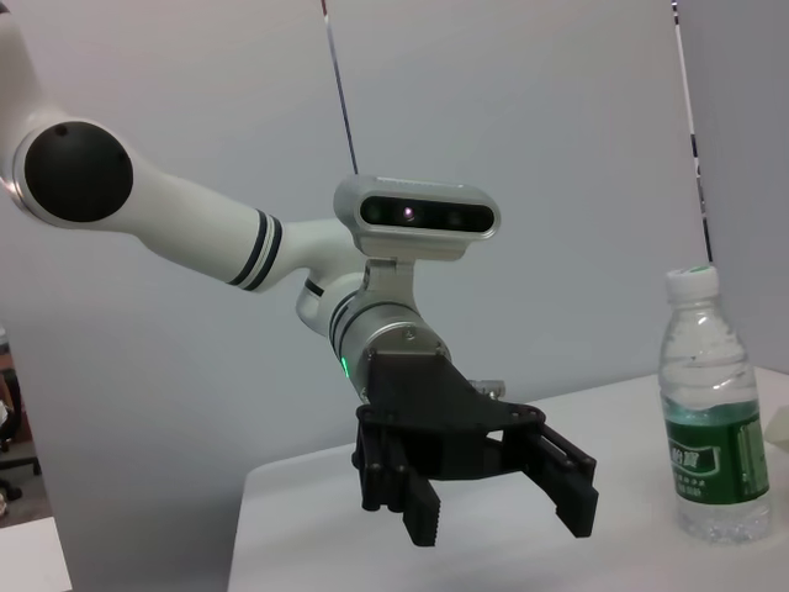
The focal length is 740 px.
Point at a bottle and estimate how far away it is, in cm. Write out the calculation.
Pixel: (708, 381)
Opposite edges: (692, 269), (729, 542)
Size in pixels = √((729 - 692)² + (542 - 269)²) = 275 px
Actual size ≈ 17.9 cm
Depth = focal length · actual size / size in pixels = 740 · 17.9 / 275 = 48.2 cm
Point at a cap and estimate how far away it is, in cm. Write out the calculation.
Pixel: (688, 284)
Opposite edges: (690, 268), (695, 299)
Size in pixels = √((695 - 690)² + (299 - 268)²) = 31 px
Actual size ≈ 2.0 cm
Depth = focal length · actual size / size in pixels = 740 · 2.0 / 31 = 47.7 cm
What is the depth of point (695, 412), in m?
0.480
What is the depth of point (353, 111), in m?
0.869
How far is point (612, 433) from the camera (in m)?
0.744
